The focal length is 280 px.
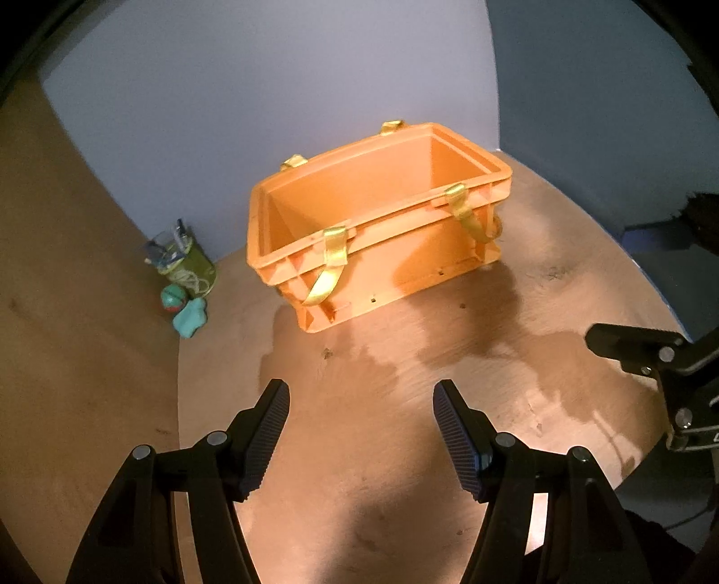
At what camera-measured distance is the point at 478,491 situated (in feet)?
0.199

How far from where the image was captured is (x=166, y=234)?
1.476 feet

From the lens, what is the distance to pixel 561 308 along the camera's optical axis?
0.290 meters

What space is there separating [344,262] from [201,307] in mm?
342

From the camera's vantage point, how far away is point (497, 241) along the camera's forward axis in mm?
375

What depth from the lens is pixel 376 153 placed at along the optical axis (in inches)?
15.04

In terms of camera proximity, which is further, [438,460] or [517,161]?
[517,161]

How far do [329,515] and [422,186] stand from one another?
1.658 ft

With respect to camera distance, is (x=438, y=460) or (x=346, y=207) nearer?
(x=438, y=460)

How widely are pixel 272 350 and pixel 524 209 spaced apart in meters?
0.487

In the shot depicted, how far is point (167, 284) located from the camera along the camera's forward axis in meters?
0.462

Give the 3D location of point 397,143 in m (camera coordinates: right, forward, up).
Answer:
(0.069, 0.373, 0.256)

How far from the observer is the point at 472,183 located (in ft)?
0.799

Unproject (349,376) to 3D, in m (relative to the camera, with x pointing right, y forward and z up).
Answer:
(-0.005, 0.319, -0.085)

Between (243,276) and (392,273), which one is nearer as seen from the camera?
(392,273)

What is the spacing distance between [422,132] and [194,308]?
1.659 feet

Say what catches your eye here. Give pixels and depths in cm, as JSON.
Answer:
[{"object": "orange crate", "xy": [382, 225], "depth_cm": 26.6}, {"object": "round wooden table", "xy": [405, 449], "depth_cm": 25.5}, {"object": "green cup", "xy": [189, 265], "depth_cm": 45.3}, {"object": "pale blue wall", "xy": [270, 90], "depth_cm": 33.1}, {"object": "teal lumpy toy", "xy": [191, 318], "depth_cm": 44.7}]

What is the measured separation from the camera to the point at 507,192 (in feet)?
0.842
